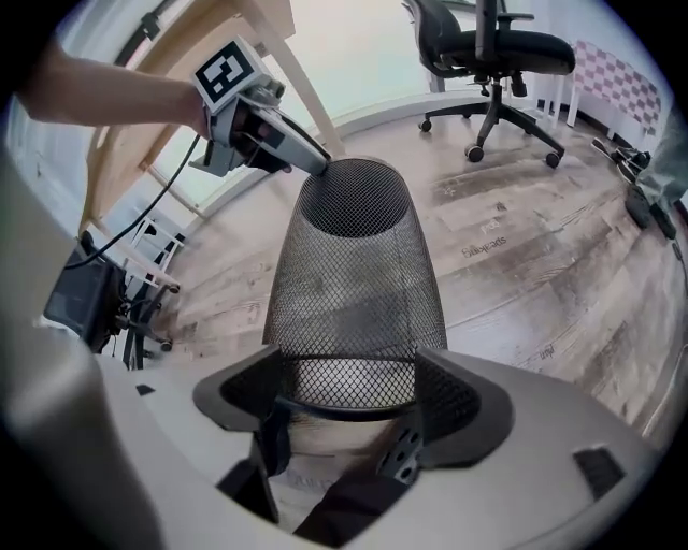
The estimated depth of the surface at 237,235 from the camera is 71.9 cm.
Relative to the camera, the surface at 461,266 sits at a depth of 30.4 cm.
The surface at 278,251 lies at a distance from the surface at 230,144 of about 41.9 cm.
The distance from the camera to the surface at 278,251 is 52.9 cm.
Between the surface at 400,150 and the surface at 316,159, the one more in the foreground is the surface at 316,159.
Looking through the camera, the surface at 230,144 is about 12.8 cm away.
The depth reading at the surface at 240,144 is 14.6 cm.
